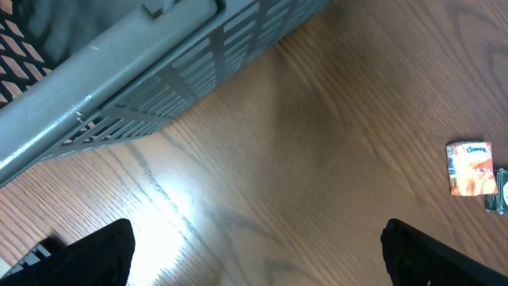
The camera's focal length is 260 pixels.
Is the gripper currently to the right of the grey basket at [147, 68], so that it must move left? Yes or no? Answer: yes
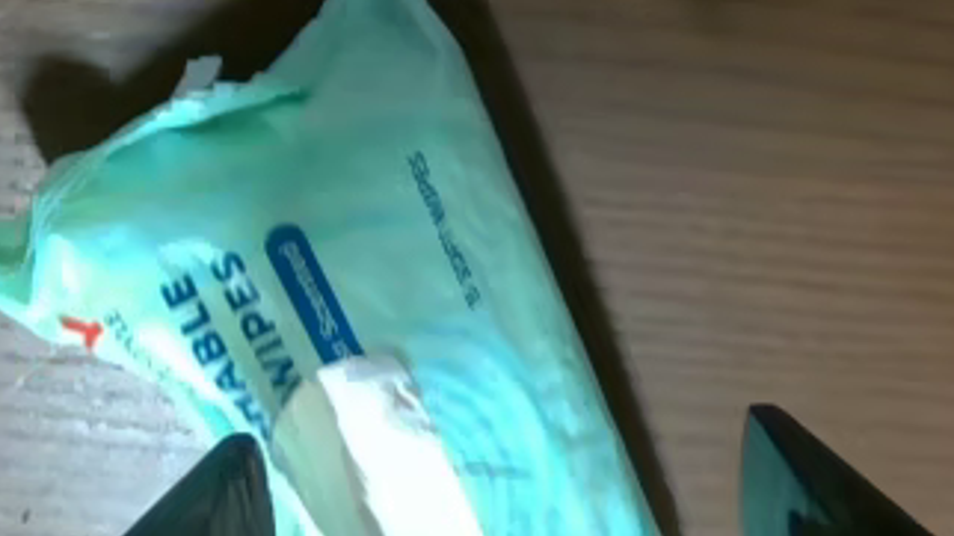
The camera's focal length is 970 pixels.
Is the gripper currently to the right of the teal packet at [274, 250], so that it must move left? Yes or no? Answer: yes
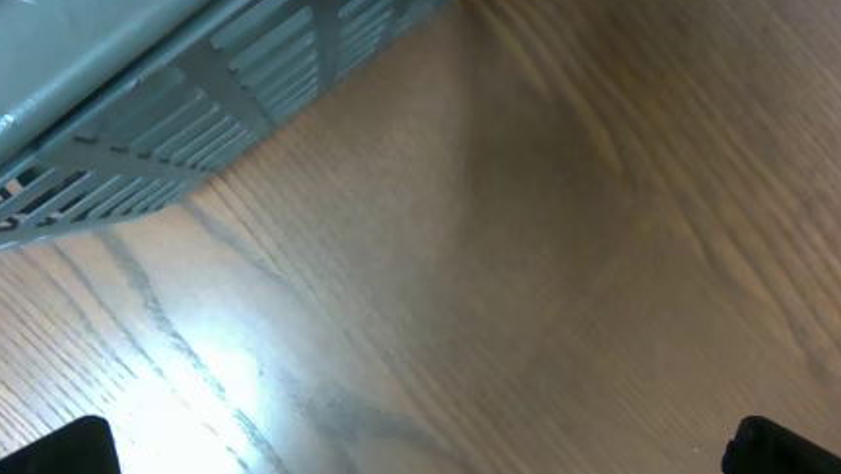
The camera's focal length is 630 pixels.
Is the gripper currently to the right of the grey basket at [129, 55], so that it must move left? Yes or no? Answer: yes
